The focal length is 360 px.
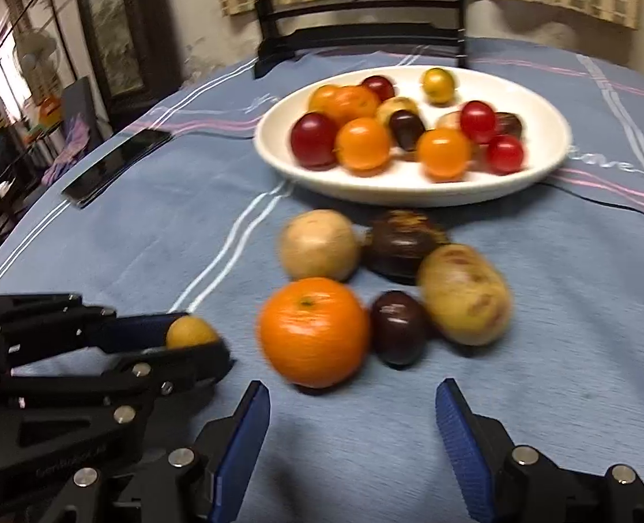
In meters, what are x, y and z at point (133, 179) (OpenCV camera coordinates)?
(-0.212, -0.096, 0.352)

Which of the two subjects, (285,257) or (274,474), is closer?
(274,474)

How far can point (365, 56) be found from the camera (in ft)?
1.71

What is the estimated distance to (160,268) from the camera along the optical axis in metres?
0.23

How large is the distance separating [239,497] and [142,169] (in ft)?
1.25

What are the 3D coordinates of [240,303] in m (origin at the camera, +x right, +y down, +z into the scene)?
(-0.046, 0.022, 0.193)

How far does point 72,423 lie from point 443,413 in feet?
0.39

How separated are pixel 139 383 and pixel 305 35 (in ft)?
2.08

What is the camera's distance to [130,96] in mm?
1489

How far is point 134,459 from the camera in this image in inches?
3.46

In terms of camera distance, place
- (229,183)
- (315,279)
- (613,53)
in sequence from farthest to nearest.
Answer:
1. (613,53)
2. (229,183)
3. (315,279)

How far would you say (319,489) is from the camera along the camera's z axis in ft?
0.38

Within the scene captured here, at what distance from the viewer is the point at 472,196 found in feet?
0.61

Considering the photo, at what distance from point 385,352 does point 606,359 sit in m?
0.11

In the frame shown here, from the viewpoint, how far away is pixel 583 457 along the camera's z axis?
0.10 m

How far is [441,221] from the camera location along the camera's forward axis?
20.3cm

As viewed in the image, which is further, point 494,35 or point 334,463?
point 494,35

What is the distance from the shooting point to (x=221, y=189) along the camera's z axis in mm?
282

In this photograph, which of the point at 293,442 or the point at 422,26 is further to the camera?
the point at 422,26

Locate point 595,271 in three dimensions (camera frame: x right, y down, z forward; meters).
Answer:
(0.152, 0.001, 0.156)

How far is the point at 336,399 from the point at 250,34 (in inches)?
61.51

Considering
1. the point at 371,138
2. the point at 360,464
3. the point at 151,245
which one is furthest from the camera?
the point at 151,245

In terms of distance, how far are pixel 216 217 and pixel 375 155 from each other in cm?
12.2
